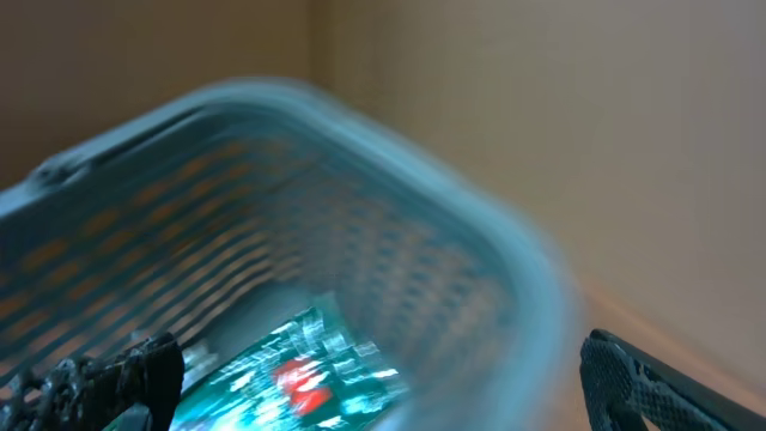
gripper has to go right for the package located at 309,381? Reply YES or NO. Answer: NO
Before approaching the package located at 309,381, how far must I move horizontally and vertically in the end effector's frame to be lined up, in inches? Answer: 3.0 inches left, then 10.1 inches down
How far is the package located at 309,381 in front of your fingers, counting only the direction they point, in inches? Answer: 8.4 inches
